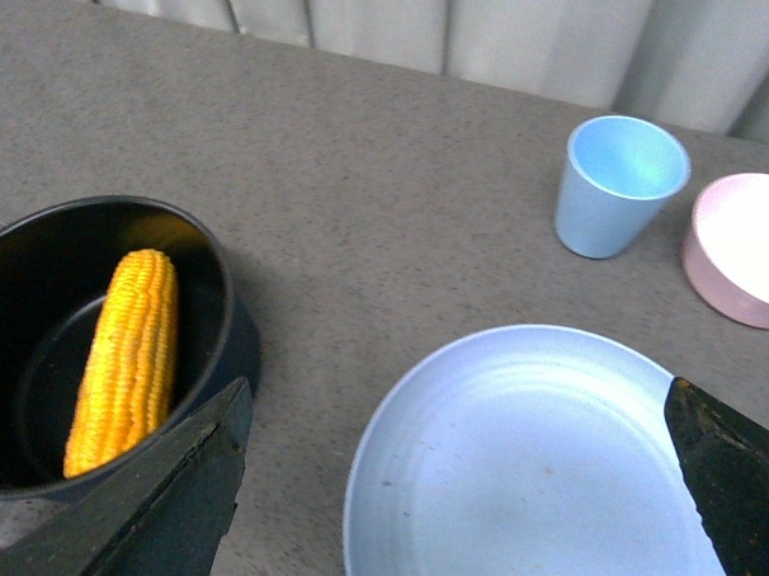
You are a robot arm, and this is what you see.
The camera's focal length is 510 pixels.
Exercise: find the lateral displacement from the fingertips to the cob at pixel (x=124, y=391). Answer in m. left 0.163 metres
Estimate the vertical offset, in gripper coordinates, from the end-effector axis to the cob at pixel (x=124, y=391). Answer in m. down 0.122 metres
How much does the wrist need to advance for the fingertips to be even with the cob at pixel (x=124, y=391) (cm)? 13.0 centimetres
